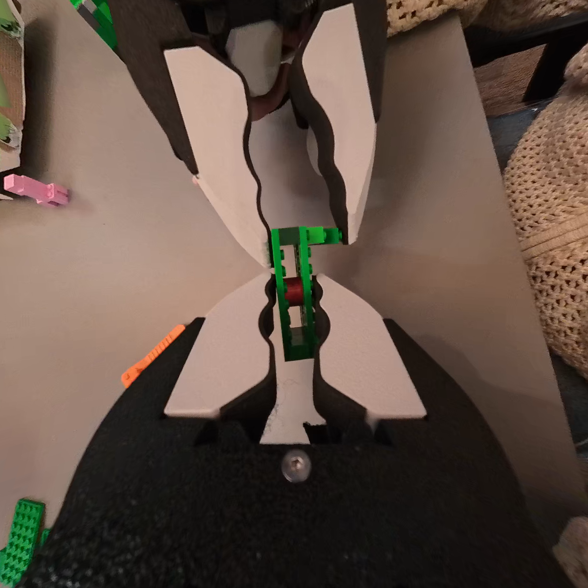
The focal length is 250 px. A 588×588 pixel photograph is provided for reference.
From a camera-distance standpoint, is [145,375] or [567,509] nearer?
[145,375]

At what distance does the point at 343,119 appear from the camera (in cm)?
10.7

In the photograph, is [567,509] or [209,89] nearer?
[209,89]

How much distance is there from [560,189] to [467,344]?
0.524 ft

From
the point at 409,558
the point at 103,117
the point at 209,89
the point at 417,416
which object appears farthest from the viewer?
the point at 103,117

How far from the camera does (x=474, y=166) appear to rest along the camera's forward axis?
0.546 ft

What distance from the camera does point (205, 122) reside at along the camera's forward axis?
9.8 centimetres

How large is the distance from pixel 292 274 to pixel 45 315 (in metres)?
0.271

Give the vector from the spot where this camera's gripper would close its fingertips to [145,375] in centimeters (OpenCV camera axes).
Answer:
(-4.4, 3.3, -7.2)

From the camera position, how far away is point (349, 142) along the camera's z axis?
0.364ft

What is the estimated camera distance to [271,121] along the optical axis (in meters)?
0.210

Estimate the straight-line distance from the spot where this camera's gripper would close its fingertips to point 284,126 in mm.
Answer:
146

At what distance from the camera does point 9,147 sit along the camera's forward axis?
10.19 inches

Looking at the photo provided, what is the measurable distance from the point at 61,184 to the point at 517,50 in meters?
0.524

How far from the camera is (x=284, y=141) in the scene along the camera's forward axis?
0.205 m

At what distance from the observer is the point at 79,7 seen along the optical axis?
213mm

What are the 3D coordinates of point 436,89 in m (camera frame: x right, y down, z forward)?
(0.102, -0.147, 0.177)

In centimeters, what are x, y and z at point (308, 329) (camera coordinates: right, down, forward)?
(0.7, 1.8, 12.1)

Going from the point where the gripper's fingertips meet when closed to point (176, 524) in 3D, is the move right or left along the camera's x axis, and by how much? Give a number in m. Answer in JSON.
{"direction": "left", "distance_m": 0.020}

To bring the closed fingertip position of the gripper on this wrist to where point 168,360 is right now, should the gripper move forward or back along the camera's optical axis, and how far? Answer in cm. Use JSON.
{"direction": "back", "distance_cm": 6.7}

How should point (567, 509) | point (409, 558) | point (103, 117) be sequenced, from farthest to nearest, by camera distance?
1. point (103, 117)
2. point (567, 509)
3. point (409, 558)

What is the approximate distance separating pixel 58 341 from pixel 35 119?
266 millimetres

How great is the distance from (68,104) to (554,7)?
48.6 cm

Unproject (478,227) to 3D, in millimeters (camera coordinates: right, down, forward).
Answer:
(122, -44, 162)

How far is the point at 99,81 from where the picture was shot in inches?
10.62

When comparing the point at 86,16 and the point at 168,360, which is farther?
the point at 86,16

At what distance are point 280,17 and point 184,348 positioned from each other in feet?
0.434
